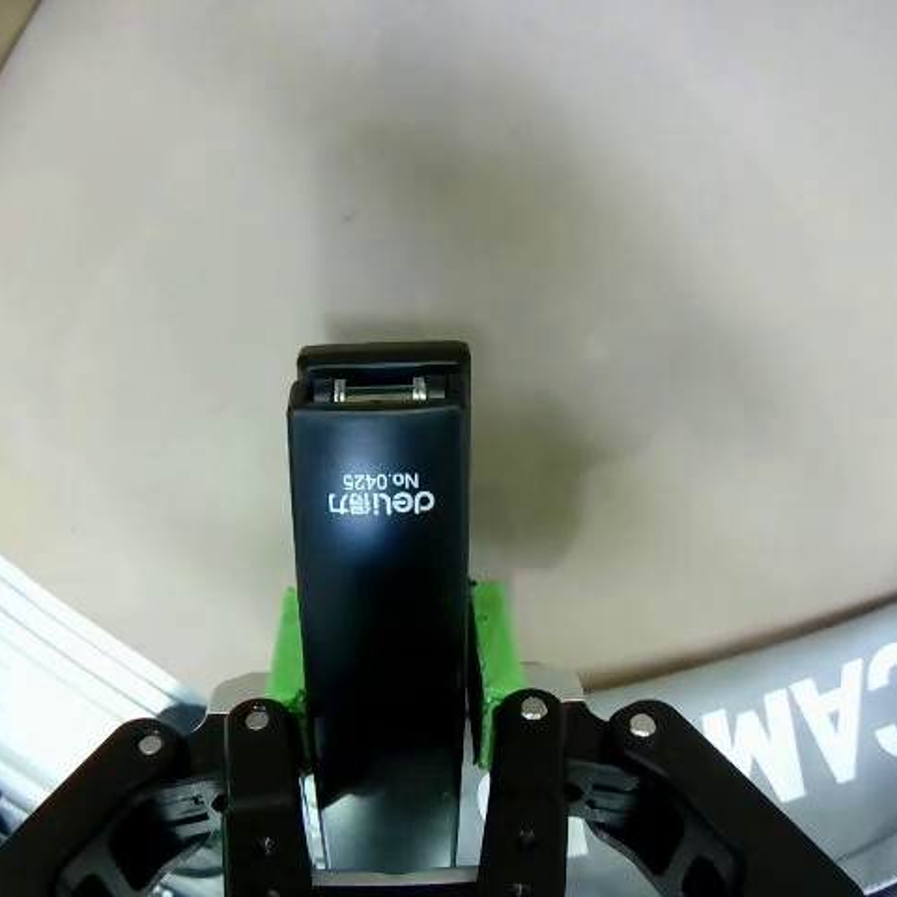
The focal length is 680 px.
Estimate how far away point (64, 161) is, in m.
0.14
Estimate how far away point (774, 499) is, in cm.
15.8
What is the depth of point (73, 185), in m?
0.14
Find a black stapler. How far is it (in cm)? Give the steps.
Location: (378, 559)
Edges: (300, 609), (470, 604)
Size in the image = √((470 - 300)² + (609 - 604)²) = 170 px
Physical size ≈ 2.7 cm
Depth = focal length × physical size / size in the image = 680 × 2.7 / 170 = 10.8 cm
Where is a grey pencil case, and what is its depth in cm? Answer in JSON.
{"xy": [862, 720], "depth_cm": 15.3}
